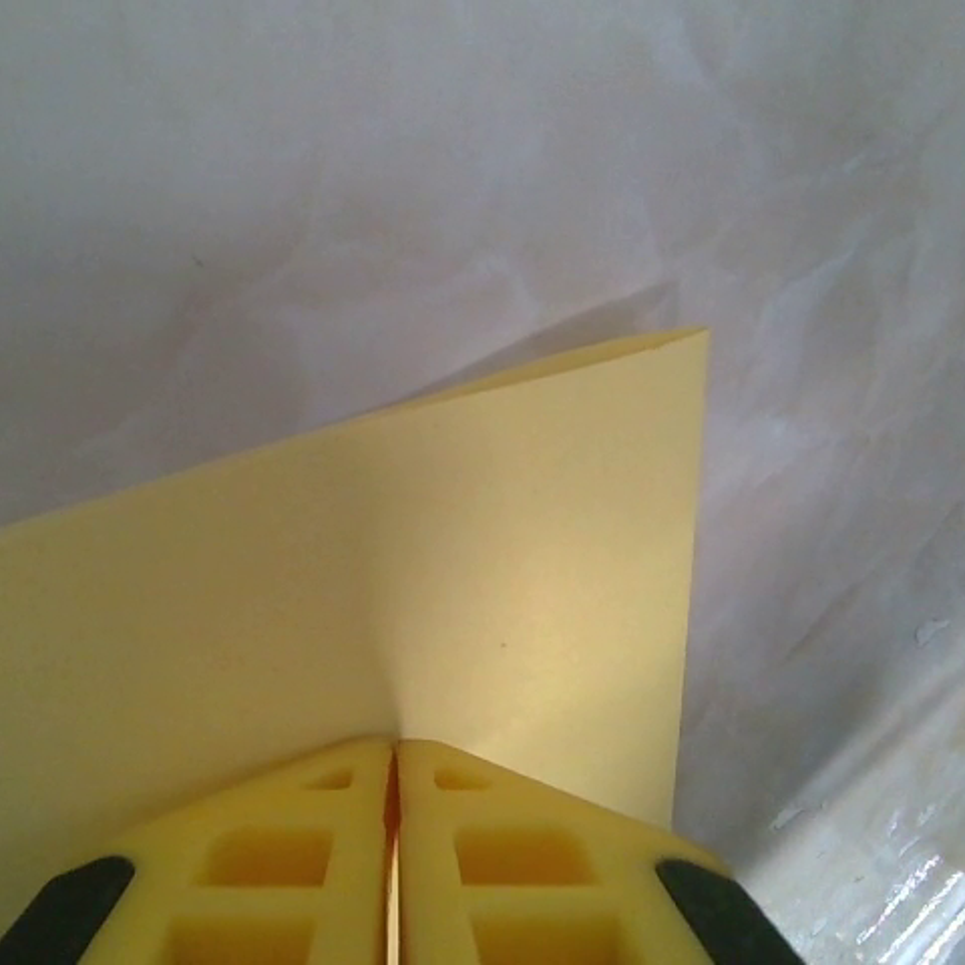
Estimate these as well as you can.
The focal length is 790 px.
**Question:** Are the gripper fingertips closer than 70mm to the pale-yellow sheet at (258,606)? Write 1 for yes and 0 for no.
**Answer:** 1

